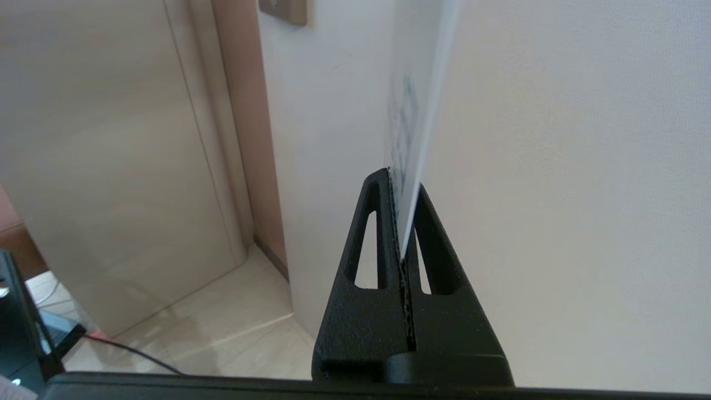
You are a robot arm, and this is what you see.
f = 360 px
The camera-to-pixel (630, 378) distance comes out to 11.9 in.
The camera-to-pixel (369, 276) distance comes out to 24.2 in.
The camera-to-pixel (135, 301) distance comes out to 38.1 in.
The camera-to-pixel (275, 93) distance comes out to 21.4 in.
